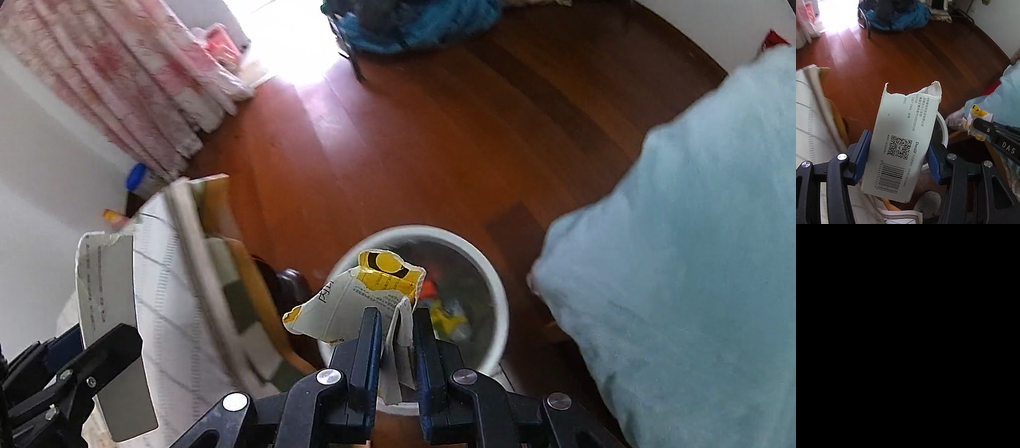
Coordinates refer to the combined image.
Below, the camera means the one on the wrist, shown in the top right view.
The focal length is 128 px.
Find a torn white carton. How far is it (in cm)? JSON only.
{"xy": [901, 141], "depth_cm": 9.5}
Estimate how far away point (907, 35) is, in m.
1.02
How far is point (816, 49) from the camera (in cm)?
87.6
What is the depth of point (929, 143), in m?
0.09
